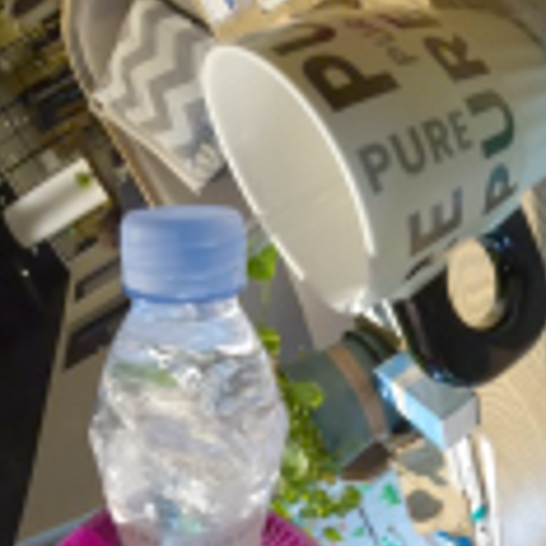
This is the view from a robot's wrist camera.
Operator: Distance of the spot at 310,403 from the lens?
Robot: 397 millimeters
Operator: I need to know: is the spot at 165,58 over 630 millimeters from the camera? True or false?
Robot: true
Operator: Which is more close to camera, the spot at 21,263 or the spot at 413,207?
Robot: the spot at 413,207
